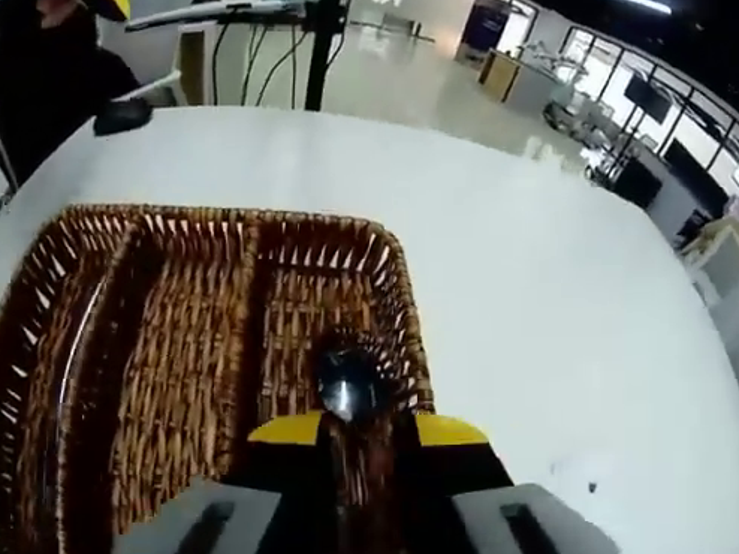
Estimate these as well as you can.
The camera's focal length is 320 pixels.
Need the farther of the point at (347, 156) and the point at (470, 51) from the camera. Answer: point at (470, 51)
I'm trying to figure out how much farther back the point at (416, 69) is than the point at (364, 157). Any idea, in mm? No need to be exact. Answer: 3709
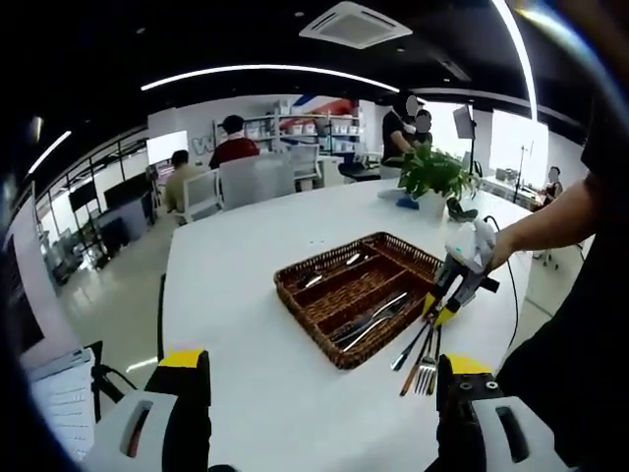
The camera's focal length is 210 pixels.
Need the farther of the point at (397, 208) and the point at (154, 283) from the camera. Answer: point at (154, 283)
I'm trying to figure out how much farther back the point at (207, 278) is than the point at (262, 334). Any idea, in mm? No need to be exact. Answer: 145
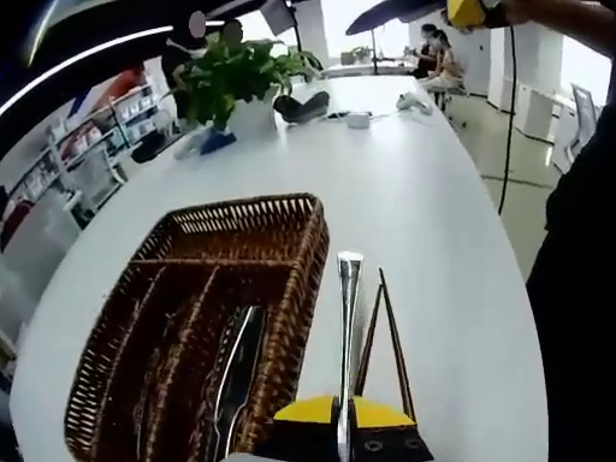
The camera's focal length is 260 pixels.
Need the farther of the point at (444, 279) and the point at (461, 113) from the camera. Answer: point at (461, 113)
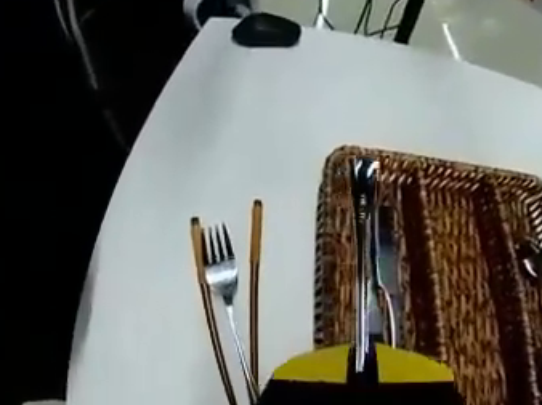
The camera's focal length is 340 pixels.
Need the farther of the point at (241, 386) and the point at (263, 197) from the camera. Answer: point at (263, 197)
